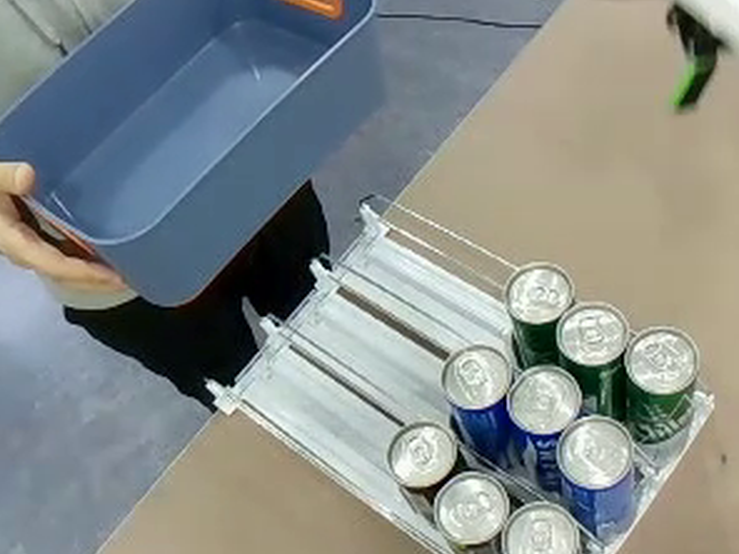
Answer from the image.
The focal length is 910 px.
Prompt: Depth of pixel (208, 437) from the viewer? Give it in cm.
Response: about 82.2 centimeters

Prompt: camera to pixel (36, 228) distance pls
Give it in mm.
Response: about 648 millimeters

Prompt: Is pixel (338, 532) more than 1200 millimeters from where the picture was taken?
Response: no

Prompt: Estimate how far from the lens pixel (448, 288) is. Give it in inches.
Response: about 32.9 inches

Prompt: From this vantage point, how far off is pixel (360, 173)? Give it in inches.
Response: about 85.2 inches

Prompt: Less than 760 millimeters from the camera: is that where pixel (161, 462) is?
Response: no

